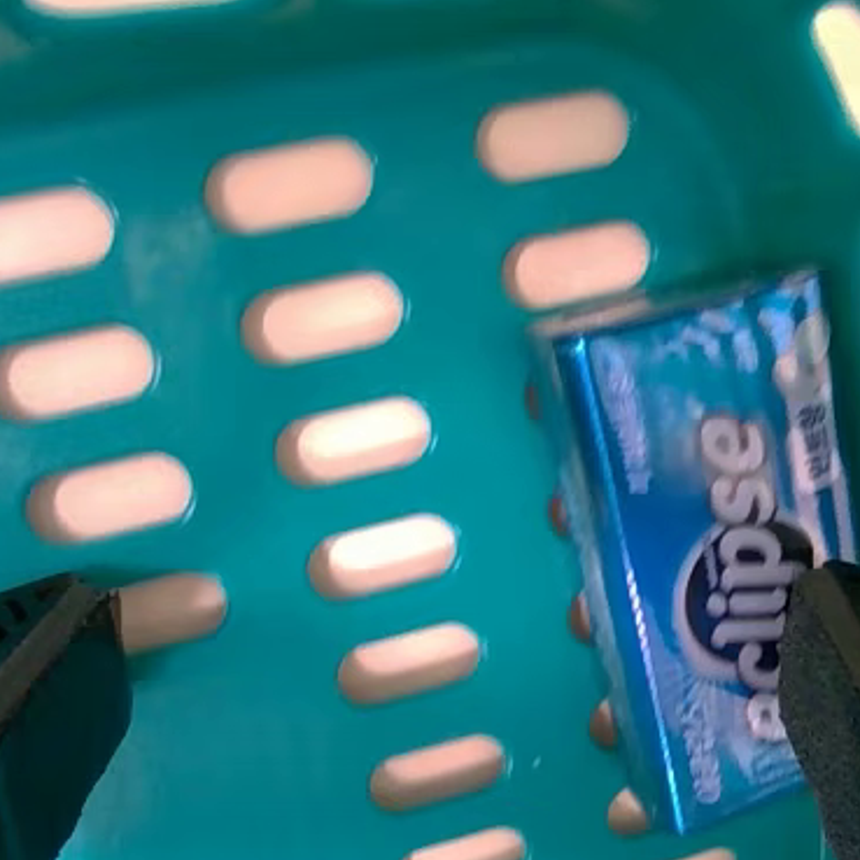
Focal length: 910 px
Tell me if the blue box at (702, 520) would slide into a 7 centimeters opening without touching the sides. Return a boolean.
true

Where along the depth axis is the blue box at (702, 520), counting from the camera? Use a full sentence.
The estimated depth of the blue box at (702, 520) from the camera is 0.126 meters.

